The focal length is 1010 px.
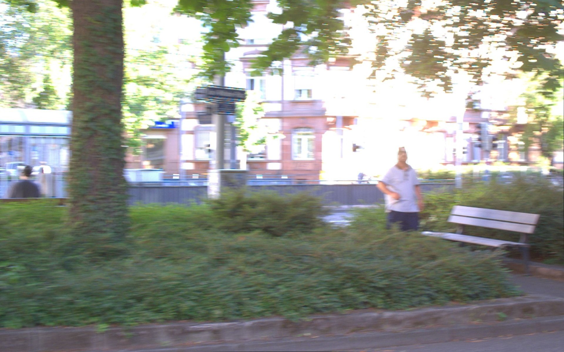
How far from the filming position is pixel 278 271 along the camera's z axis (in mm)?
9487

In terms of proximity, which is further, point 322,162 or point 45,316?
point 322,162

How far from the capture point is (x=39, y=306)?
8.20m

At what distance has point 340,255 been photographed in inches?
396

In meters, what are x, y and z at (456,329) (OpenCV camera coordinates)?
(1.61, 1.42, 9.14)

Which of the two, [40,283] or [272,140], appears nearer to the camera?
[40,283]

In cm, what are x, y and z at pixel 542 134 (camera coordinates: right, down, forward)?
(1817, -260, 6962)

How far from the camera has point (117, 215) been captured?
10.8 metres

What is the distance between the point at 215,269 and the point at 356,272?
4.41 ft

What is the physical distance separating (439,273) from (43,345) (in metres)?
3.95

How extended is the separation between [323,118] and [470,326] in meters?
53.6

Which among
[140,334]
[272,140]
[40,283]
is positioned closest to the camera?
[140,334]

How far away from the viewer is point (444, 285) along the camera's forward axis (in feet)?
31.6

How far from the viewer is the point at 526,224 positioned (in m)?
13.7

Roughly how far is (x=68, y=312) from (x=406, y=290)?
3148 mm

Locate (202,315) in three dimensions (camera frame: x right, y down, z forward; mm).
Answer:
(-656, 1205, 8536)

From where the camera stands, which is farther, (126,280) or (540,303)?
(540,303)

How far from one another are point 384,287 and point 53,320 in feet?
9.85

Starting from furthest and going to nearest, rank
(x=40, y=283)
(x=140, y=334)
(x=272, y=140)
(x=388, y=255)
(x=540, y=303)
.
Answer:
(x=272, y=140), (x=388, y=255), (x=540, y=303), (x=40, y=283), (x=140, y=334)

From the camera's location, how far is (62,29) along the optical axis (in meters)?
47.1

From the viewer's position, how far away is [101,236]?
10.4 m

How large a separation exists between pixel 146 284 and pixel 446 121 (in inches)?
2352

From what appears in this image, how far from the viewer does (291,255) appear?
996cm
